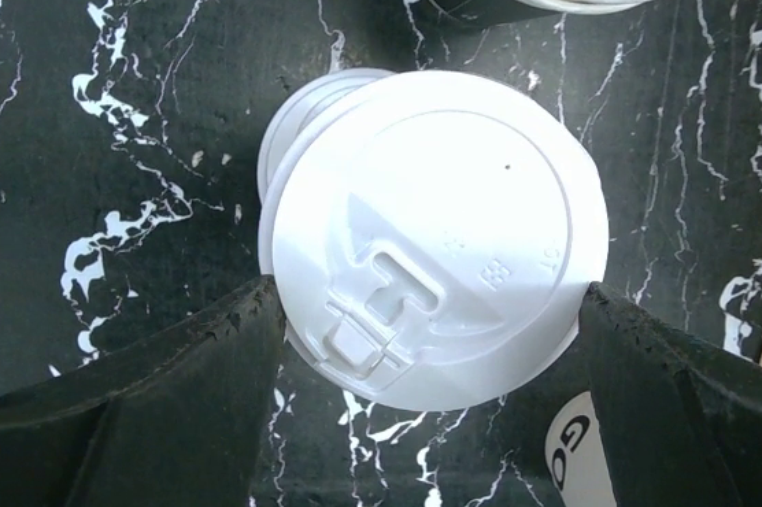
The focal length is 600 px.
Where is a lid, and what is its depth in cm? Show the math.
Position in the image: (436, 221)
Edge pixels: (356, 392), (508, 88)
Size in pixels = √((508 - 356)² + (392 - 88)²) = 340 px
True size ≈ 8.2 cm
Distance from the camera = focal length · true size / size in pixels = 600 · 8.2 / 340 = 14.5 cm
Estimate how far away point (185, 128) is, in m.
0.249
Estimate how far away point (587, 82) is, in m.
0.285
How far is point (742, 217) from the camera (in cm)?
31.5
